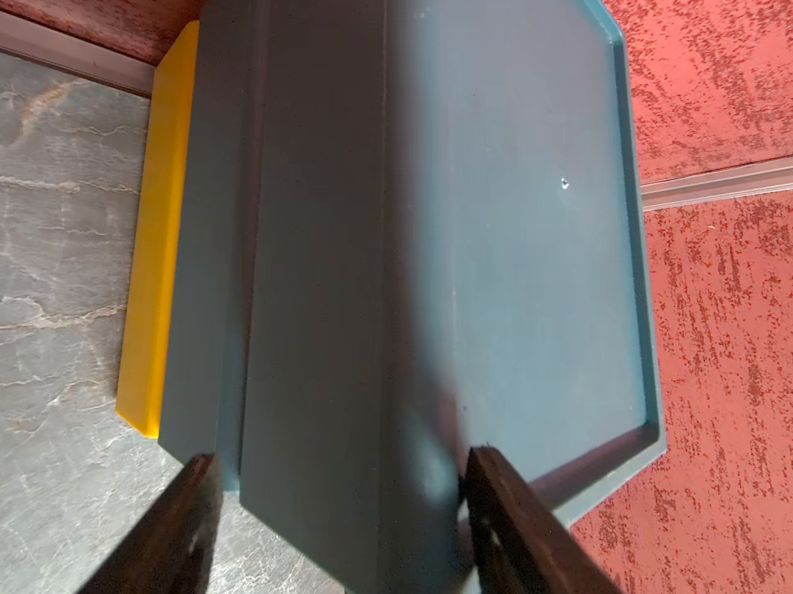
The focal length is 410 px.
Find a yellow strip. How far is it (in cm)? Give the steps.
Pixel: (158, 225)
Endpoints: (136, 429), (175, 41)
Apparent size = √((175 − 136)² + (429 − 41)²) = 390 px
Actual size ≈ 19.8 cm
Depth = focal length × actual size / apparent size = 410 × 19.8 / 390 = 20.8 cm
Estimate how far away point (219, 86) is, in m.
0.185
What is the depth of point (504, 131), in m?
0.127
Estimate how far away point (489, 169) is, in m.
0.117
